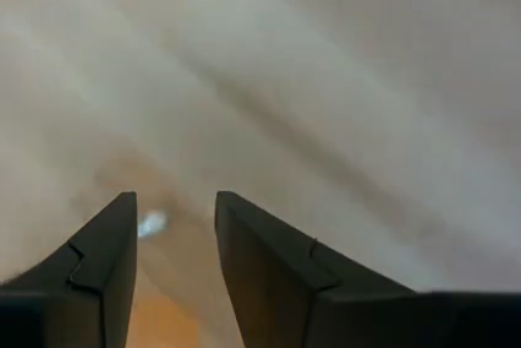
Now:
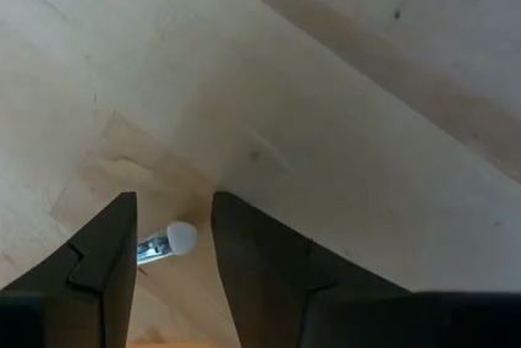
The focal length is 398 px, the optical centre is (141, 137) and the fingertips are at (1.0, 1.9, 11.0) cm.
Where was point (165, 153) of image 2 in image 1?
[157, 170]
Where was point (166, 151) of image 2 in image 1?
[158, 169]
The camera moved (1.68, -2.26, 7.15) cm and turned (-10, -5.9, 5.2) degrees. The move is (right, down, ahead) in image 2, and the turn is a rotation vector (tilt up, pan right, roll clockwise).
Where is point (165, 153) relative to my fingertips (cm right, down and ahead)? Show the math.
Same point in image 1: (157, 170)
Lens distortion: small
Corrected for the turn = (157, 170) rotated by (10, 5.9, -5.2) degrees = (198, 97)
Shift in y = 97 - 153 = -56 px
Pixels from centre = 97 - 137 = -40 px
Depth = (focal length * move down - pixels from centre * move ahead) / shift = (398 * (-2.26) - (-40) * 7.15) / (-56) = (-899.48 - (-286)) / (-56) = -613.48 / (-56) = 11.0 cm
Right of the camera = (x - centre x) * depth / focal length = (165 - 141) * 11.0 / 398 = 0.7 cm
Down from the camera = (y - centre y) * depth / focal length = (153 - 137) * 11.0 / 398 = 0.4 cm
Offset = (right, down, depth) - fingertips = (0.7, 0.4, 11.0) - (1.0, 1.9, 11.0) = (-0.3, -1.5, 0.0) cm
Between the fingers? maybe
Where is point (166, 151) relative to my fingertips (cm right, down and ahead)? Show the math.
Same point in image 1: (158, 169)
Lens distortion: small
Corrected for the turn = (158, 169) rotated by (10, 5.9, -5.2) degrees = (199, 96)
Shift in y = 96 - 151 = -55 px
Pixels from centre = 96 - 137 = -41 px
Depth = (focal length * move down - pixels from centre * move ahead) / shift = (398 * (-2.26) - (-41) * 7.15) / (-55) = (-899.48 - (-293.15)) / (-55) = -606.33 / (-55) = 11.0 cm
Right of the camera = (x - centre x) * depth / focal length = (166 - 141) * 11.0 / 398 = 0.7 cm
Down from the camera = (y - centre y) * depth / focal length = (151 - 137) * 11.0 / 398 = 0.4 cm
Offset = (right, down, depth) - fingertips = (0.7, 0.4, 11.0) - (1.0, 1.9, 11.0) = (-0.3, -1.5, 0.0) cm
Between the fingers? maybe
